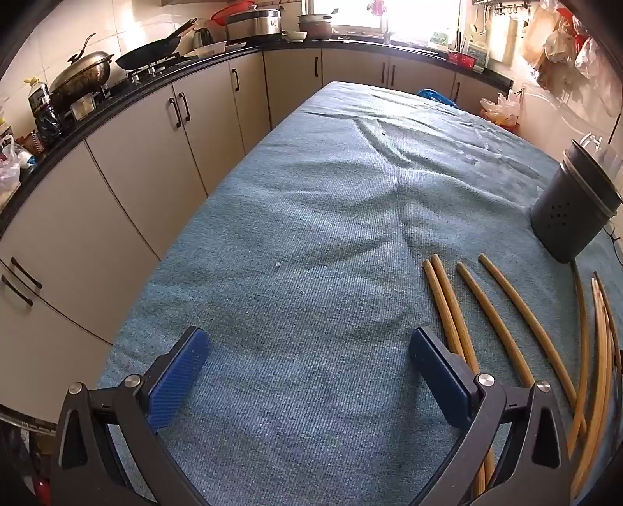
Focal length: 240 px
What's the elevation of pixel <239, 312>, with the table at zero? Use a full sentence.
Relative to the table, the height of pixel <239, 312> is 0.0 cm.
